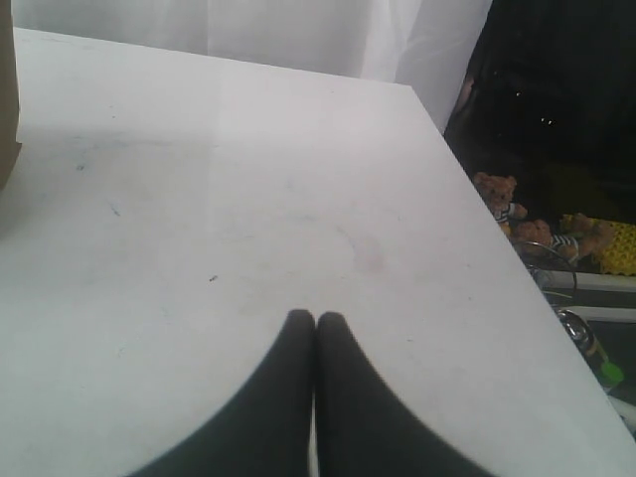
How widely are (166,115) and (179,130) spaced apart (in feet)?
0.114

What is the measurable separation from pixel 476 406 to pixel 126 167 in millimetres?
338

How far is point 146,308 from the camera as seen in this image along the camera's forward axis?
313mm

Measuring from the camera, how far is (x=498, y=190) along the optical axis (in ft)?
5.234

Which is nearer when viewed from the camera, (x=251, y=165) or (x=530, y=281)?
(x=530, y=281)

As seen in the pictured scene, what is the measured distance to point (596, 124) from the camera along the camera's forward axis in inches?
97.60

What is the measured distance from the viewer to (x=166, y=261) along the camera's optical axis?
34.9 centimetres

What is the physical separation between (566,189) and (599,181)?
261 mm

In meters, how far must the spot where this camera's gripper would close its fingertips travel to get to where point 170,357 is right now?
0.195

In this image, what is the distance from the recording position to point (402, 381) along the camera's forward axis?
0.998 ft

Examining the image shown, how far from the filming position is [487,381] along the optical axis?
31.6 cm

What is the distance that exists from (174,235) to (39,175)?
131mm

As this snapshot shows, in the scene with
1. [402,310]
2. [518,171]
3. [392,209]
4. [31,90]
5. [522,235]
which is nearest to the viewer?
[402,310]

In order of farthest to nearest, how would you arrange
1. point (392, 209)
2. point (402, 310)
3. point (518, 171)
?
point (518, 171) → point (392, 209) → point (402, 310)

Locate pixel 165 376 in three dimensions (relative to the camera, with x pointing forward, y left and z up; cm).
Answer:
(27.8, 8.6, -8.9)

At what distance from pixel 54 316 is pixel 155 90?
1.128 ft

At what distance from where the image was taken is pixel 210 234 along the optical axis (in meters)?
0.383

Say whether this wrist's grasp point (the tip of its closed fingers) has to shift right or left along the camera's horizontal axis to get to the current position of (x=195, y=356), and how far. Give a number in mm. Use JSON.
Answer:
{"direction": "left", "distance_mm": 72}

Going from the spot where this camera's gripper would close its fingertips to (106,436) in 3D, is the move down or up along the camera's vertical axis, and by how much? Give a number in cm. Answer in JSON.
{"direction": "down", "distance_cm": 7.7}

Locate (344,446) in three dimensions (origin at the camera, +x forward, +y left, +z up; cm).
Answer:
(6.6, -0.4, -3.1)

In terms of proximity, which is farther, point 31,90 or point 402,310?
point 31,90

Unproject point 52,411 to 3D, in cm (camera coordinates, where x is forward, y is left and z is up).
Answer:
(25.1, 13.4, -9.8)

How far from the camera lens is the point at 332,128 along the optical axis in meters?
0.578

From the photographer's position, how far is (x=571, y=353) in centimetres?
34.9

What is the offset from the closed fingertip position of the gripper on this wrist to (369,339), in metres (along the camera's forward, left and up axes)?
(0.206, -0.035, -0.049)

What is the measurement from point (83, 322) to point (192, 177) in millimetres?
177

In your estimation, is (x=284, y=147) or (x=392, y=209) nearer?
(x=392, y=209)
